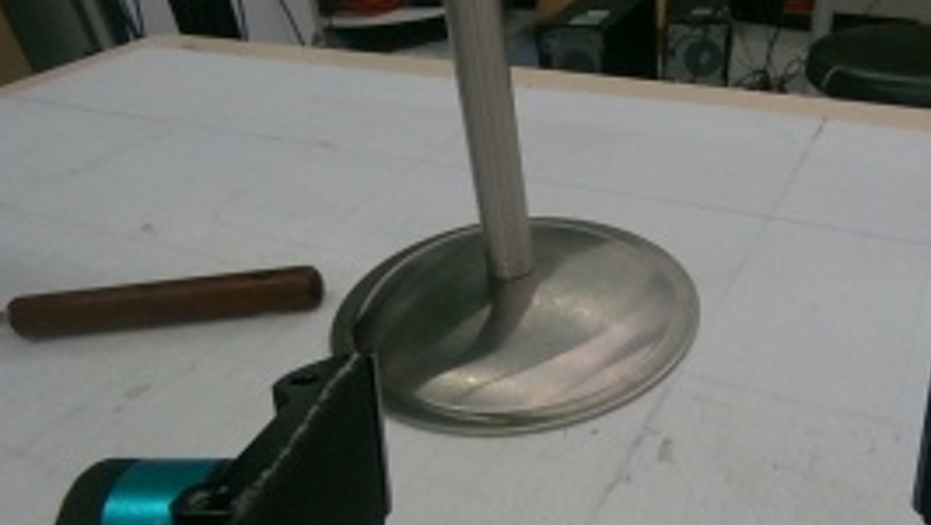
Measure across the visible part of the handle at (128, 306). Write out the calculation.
Physical span ≈ 12.6 cm
Edges: (8, 320), (321, 286)
Span in pixels = √((321 - 8)² + (320 - 286)²) = 315 px
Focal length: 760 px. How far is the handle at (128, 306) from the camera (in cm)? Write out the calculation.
Distance from the camera = focal length × physical span / span in pixels = 760 × 12.6 / 315 = 30.4 cm
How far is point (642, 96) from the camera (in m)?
0.50
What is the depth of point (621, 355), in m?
0.28
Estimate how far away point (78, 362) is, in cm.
30.3
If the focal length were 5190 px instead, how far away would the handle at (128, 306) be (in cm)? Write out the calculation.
Distance from the camera = focal length × physical span / span in pixels = 5190 × 12.6 / 315 = 207.6 cm
